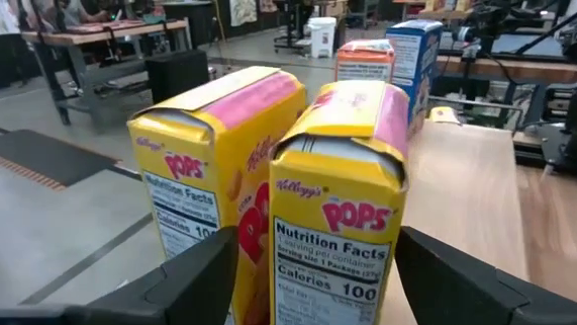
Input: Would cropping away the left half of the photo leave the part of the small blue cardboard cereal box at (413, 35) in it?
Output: yes
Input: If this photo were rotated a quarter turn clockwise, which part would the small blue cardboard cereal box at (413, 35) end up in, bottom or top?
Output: bottom
